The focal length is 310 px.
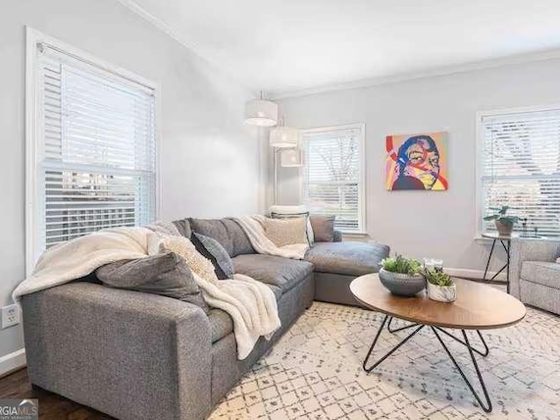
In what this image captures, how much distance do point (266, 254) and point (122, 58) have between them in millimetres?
2081

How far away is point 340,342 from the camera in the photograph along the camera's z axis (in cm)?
217

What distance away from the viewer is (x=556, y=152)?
3.34 metres

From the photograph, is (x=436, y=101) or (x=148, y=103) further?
(x=436, y=101)

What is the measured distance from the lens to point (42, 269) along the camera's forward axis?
5.44ft

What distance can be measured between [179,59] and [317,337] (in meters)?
2.87

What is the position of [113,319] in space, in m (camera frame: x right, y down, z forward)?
(-0.72, 0.47, 1.34)

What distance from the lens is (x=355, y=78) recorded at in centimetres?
408

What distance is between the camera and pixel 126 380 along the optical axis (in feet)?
4.39

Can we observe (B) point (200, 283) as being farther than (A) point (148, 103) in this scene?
No

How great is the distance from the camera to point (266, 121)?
10.8ft

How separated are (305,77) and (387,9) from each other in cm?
155

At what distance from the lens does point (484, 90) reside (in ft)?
11.7

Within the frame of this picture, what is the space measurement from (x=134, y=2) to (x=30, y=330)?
2453 millimetres

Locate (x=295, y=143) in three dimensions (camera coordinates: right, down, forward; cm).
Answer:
(20, -83, 387)

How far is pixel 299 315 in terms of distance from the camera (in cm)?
264

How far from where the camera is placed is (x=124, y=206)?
2602 mm

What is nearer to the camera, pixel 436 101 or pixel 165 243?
pixel 165 243

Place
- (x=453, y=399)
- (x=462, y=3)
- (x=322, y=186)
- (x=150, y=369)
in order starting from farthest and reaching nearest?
(x=322, y=186) → (x=462, y=3) → (x=453, y=399) → (x=150, y=369)

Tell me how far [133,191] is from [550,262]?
3775 millimetres

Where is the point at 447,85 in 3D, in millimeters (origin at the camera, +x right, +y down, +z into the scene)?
(2085, -1541, 3751)

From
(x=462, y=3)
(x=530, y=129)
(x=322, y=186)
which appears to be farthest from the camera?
(x=322, y=186)

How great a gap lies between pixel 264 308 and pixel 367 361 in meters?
0.72
